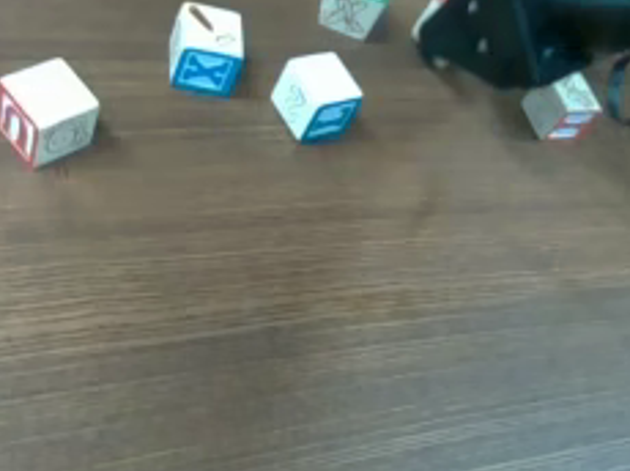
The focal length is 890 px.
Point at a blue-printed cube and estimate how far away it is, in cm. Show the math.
Pixel: (206, 56)
Endpoints: (206, 6), (206, 91)
Span in pixels = 91 - 6 = 85 px
Actual span: about 4.1 cm
Depth = focal length * actual span / span in pixels = 890 * 4.1 / 85 = 42.9 cm
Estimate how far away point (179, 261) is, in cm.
38.8
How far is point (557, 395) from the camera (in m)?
0.43
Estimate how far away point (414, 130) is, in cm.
49.3
